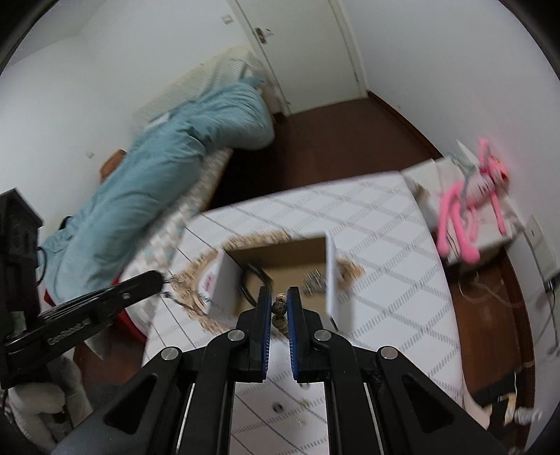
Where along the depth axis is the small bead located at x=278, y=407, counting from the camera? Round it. ~23 cm
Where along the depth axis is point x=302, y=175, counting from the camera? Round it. ~128 cm
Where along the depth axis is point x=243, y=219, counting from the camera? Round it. ~49 cm
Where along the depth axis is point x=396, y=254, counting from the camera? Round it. ~30 cm
